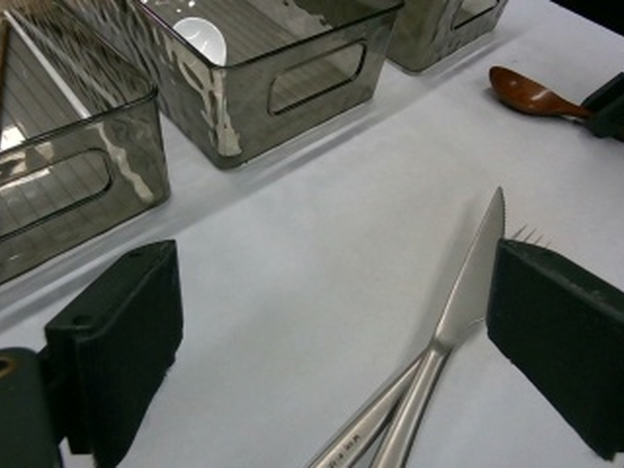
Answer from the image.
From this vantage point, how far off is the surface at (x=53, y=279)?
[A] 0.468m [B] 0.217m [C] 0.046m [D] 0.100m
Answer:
B
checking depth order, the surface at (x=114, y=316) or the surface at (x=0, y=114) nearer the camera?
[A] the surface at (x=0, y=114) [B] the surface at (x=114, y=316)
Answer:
B
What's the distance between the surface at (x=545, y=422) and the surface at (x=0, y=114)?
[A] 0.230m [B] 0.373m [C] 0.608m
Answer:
B
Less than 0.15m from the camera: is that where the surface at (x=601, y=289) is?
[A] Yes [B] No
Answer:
A
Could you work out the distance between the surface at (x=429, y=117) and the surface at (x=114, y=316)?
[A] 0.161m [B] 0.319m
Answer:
B
